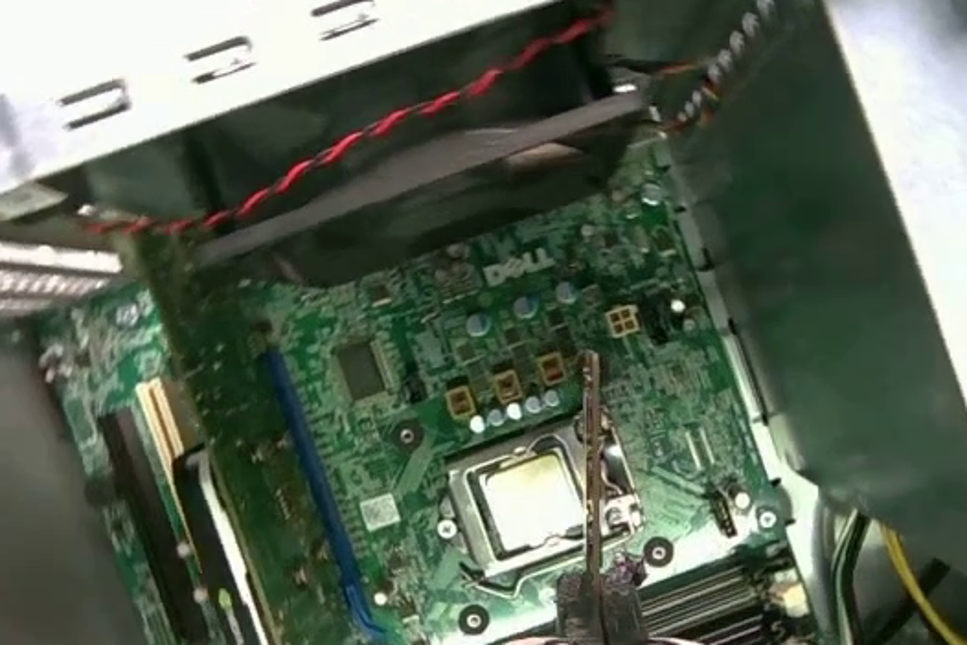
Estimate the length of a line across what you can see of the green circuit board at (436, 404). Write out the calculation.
True span: about 17.9 cm
Edges: (218, 475), (708, 316)
Span in pixels = sqrt((708 - 218)^2 + (475 - 316)^2) = 515 px
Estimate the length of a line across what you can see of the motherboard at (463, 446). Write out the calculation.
True span: about 24.7 cm
Edges: (107, 515), (741, 394)
Span in pixels = sqrt((741 - 107)^2 + (515 - 394)^2) = 645 px
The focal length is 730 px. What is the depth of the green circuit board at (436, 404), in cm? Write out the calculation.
Depth = focal length * true span / span in pixels = 730 * 17.9 / 515 = 25.4 cm
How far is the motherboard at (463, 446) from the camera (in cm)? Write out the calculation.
Depth = focal length * true span / span in pixels = 730 * 24.7 / 645 = 28.0 cm
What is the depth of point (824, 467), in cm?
24.0
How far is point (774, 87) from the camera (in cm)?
17.4
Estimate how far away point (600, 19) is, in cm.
13.8
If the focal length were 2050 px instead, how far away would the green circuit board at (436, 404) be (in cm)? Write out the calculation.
Depth = focal length * true span / span in pixels = 2050 * 17.9 / 515 = 71.3 cm
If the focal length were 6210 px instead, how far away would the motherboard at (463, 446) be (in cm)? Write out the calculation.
Depth = focal length * true span / span in pixels = 6210 * 24.7 / 645 = 237.8 cm
